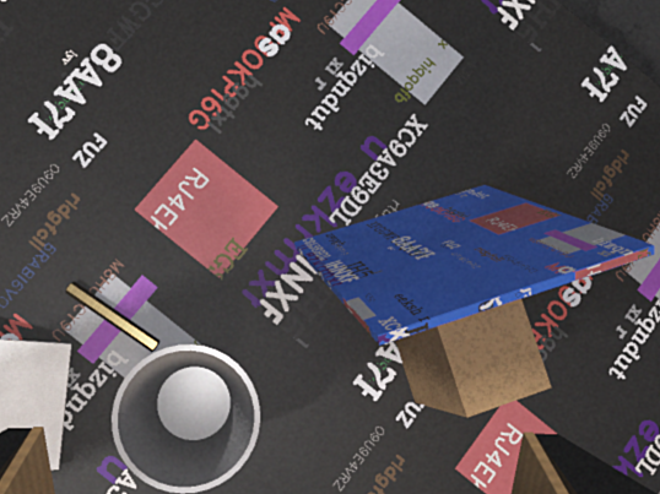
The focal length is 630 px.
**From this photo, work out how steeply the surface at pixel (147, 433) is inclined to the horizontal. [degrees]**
83

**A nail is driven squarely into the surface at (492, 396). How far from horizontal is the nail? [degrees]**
90

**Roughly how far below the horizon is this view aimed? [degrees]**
77

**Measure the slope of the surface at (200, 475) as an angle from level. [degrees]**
83

